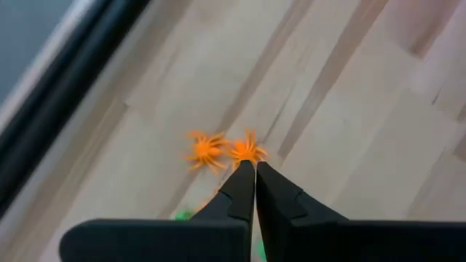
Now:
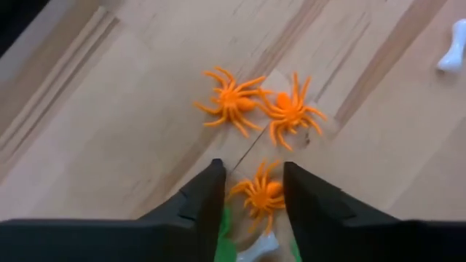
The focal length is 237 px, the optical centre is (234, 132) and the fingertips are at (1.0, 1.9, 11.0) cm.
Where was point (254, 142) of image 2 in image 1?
[223, 176]
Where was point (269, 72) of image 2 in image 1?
[229, 127]
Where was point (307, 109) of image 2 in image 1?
[257, 150]
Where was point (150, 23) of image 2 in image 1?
[147, 105]
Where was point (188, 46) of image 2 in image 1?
[174, 118]
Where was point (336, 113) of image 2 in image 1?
[279, 149]
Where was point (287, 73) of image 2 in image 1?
[242, 126]
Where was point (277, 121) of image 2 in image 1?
[237, 160]
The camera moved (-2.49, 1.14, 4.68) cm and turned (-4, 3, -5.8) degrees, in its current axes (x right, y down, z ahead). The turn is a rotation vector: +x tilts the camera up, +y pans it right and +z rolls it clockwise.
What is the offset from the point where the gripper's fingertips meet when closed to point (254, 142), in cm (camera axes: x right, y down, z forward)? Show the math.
In image 1: (223, 176)
Lens distortion: small
Corrected for the turn = (223, 176) rotated by (4, -3, 5.8) degrees = (207, 157)
Parallax in x = 207 - 254 = -47 px
Pixels from centre = 207 - 234 = -27 px
Depth = (focal length * move right - pixels from centre * move ahead) / parallax = (237 * (-2.49) - (-27) * 4.68) / (-47) = (-590.13 - (-126.36)) / (-47) = -463.77 / (-47) = 9.9 cm
Right of the camera = (x - centre x) * depth / focal length = (254 - 234) * 9.9 / 237 = 0.8 cm
Down from the camera = (y - centre y) * depth / focal length = (142 - 132) * 9.9 / 237 = 0.4 cm
From the fingertips = (right, down, depth) - fingertips = (0.8, 0.4, 9.9) - (1.0, 1.9, 11.0) = (-0.2, -1.5, -1.1) cm
Between the fingers? maybe
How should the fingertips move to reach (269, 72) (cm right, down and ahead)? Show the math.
In image 1: (229, 127)
Lens distortion: small
Corrected for the turn = (229, 127) rotated by (4, -3, 5.8) degrees = (218, 109)
Parallax in x = 218 - 269 = -51 px
Pixels from centre = 218 - 234 = -16 px
Depth = (focal length * move right - pixels from centre * move ahead) / parallax = (237 * (-2.49) - (-16) * 4.68) / (-51) = (-590.13 - (-74.88)) / (-51) = -515.25 / (-51) = 10.1 cm
Right of the camera = (x - centre x) * depth / focal length = (269 - 234) * 10.1 / 237 = 1.5 cm
Down from the camera = (y - centre y) * depth / focal length = (72 - 132) * 10.1 / 237 = -2.6 cm
From the fingertips = (right, down, depth) - fingertips = (1.5, -2.6, 10.1) - (1.0, 1.9, 11.0) = (0.5, -4.5, -0.9) cm
Between the fingers? no
